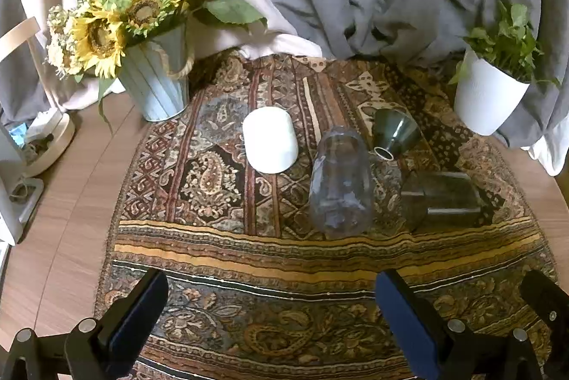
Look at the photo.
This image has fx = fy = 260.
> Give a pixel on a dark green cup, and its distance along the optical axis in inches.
(395, 134), 12.6 inches
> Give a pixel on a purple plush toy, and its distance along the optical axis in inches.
The camera can't see the purple plush toy from here.
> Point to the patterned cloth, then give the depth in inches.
(274, 275), 10.5 inches
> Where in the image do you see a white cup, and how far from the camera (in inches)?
(271, 140), 12.0 inches
